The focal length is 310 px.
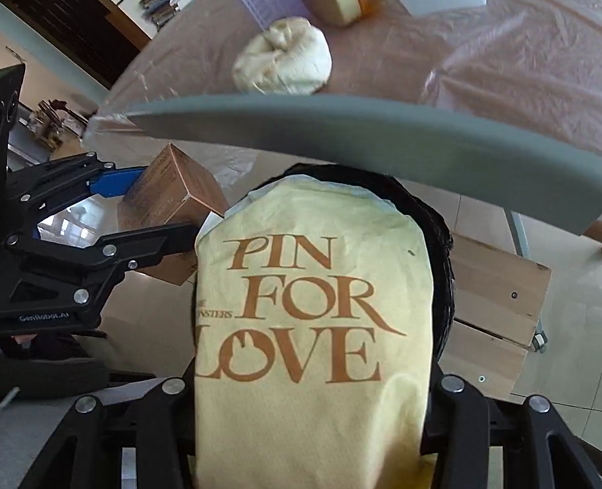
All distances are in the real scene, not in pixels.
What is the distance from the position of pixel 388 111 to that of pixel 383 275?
0.059m

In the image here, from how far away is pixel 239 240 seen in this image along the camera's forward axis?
9.7cm

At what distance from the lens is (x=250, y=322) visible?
8.3 cm

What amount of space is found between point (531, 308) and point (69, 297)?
0.478m

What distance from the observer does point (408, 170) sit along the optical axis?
122 mm

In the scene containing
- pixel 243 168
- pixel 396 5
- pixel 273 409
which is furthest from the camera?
pixel 243 168

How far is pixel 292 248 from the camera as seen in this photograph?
0.093 m

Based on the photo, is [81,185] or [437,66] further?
[81,185]

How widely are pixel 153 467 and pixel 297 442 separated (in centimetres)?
3.6

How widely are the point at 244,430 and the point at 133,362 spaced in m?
1.639

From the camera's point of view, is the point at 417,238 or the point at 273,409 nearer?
the point at 273,409

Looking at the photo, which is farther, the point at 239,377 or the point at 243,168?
the point at 243,168

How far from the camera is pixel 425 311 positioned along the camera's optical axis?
0.269 ft

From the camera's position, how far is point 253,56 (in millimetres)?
142

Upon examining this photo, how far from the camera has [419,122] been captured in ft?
0.311

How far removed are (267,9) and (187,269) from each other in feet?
0.604

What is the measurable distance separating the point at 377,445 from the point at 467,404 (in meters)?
0.027

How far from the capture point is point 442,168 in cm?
10.8

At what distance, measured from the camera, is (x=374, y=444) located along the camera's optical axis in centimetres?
6.2

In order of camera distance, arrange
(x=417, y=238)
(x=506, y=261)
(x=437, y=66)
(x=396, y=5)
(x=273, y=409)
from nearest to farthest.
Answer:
1. (x=273, y=409)
2. (x=417, y=238)
3. (x=437, y=66)
4. (x=396, y=5)
5. (x=506, y=261)

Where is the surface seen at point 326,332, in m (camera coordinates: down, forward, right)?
(0.023, 0.079, 0.007)

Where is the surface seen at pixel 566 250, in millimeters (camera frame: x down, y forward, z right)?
(9, 653, 771)

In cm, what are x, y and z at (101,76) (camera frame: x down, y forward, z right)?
(-176.3, 237.5, -210.0)
